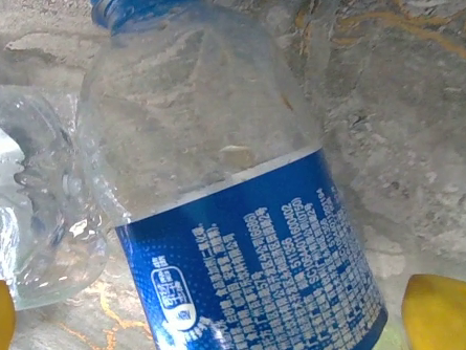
Up/down to aim the gripper at the blue-capped bottle at <224, 205> (camera frame) ... Up.
fingertip-to-blue-capped bottle at <224, 205> lateral offset ... Right by 0.3cm.
